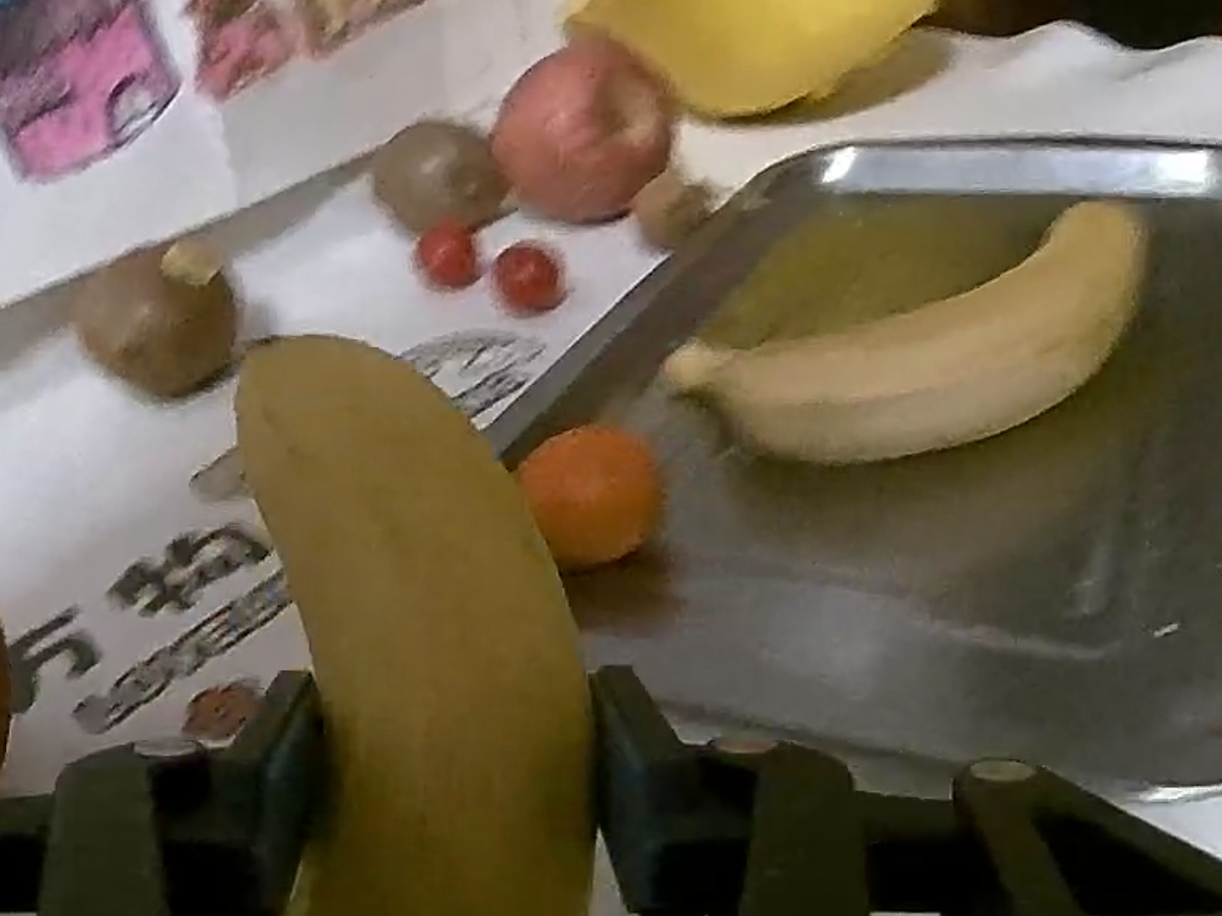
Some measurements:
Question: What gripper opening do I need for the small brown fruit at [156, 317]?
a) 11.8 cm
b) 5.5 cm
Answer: b) 5.5 cm

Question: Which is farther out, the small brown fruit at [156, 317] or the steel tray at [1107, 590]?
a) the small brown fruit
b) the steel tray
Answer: a) the small brown fruit

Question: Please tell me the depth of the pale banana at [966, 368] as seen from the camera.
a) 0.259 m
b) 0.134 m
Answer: a) 0.259 m

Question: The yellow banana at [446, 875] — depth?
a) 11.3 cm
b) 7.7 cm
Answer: a) 11.3 cm

